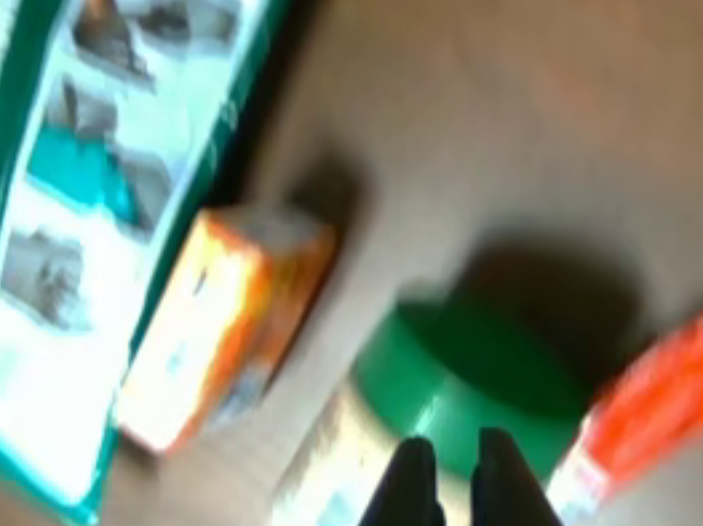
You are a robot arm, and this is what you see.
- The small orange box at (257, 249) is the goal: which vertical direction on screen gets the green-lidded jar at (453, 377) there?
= up
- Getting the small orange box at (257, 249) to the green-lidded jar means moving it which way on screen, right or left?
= right
